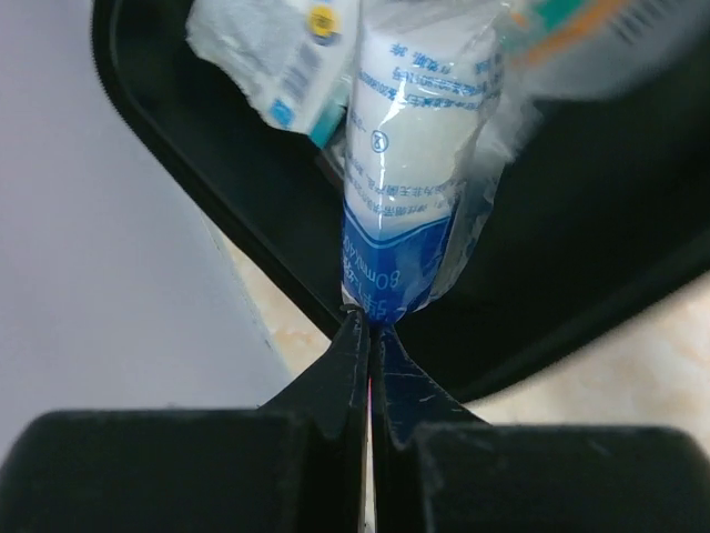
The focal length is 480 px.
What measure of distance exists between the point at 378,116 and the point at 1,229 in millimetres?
319

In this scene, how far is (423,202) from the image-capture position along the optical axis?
110mm

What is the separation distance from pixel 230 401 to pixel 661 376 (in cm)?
31.7

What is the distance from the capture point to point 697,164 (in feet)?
0.65

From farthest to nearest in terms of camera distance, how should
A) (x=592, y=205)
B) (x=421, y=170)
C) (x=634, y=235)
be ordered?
(x=592, y=205) > (x=634, y=235) > (x=421, y=170)

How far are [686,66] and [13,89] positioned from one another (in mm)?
407

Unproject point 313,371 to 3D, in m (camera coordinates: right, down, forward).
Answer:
(-0.008, 0.021, 0.098)

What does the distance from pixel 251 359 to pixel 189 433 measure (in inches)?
16.27

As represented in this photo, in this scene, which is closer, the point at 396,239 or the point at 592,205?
the point at 396,239

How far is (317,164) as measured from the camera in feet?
0.94

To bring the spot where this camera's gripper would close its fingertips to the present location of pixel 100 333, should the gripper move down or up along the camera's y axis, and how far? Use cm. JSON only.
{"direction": "down", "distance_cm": 2.9}

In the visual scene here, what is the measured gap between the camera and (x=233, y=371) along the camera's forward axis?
16.49 inches

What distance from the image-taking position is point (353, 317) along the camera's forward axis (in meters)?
0.13

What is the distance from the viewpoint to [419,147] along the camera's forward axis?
0.10 metres

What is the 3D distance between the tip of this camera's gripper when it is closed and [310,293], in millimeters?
86

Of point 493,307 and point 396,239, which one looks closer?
point 396,239

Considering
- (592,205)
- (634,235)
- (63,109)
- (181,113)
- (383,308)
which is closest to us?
(383,308)

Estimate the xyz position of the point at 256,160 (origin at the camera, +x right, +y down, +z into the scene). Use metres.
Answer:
(-0.055, -0.059, 0.269)

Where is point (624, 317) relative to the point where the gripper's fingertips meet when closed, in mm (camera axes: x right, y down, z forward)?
(89, -2, 13)

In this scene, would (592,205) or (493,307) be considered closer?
(592,205)

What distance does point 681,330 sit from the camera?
0.23 m

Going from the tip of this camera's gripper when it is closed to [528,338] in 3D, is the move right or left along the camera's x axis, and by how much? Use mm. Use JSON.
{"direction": "right", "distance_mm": 68}

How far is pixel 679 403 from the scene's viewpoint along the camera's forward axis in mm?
248

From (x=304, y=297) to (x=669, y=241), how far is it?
0.497 feet

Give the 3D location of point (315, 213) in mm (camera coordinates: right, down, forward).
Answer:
(-22, -30, 274)

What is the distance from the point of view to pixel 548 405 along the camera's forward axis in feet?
0.94

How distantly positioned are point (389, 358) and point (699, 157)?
179 mm
